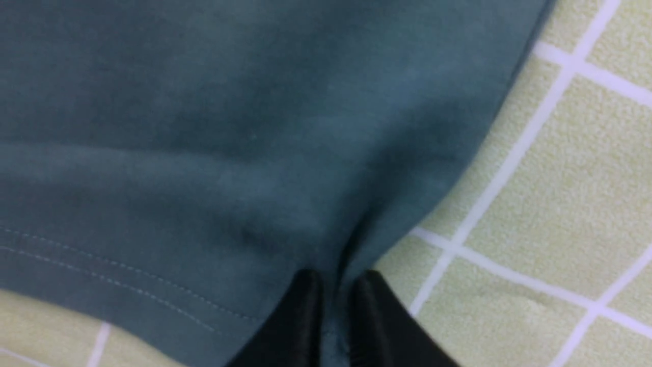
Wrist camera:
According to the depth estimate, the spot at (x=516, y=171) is 4.0 inches from the camera.
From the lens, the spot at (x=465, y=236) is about 4.3 inches away.
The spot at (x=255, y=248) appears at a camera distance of 4.5 inches.
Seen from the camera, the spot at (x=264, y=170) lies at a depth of 4.2 inches.
